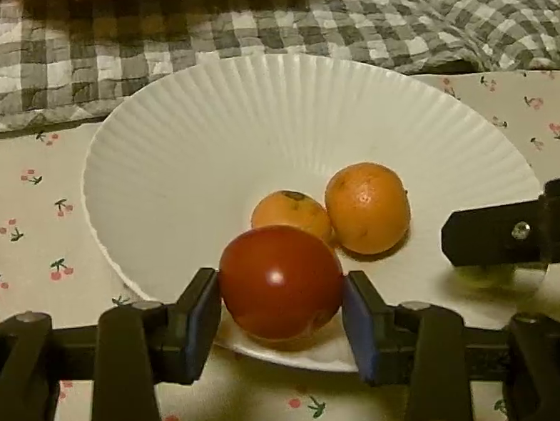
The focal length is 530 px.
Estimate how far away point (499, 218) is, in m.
0.14
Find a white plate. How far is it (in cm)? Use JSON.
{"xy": [180, 168], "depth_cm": 25.6}
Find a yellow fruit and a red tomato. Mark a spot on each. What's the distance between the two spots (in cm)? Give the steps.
Yellow fruit: pixel (366, 200), depth ≈ 22.6 cm
Red tomato: pixel (279, 277), depth ≈ 14.1 cm
Gap across the image ≈ 3.9 cm
Depth gap = 22.6 − 14.1 = 8.5 cm
Straight-line distance = √(gap across the image² + depth gap²) = √(3.9² + 8.5²) = 9.4 cm
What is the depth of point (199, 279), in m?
0.14
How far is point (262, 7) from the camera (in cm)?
36.7
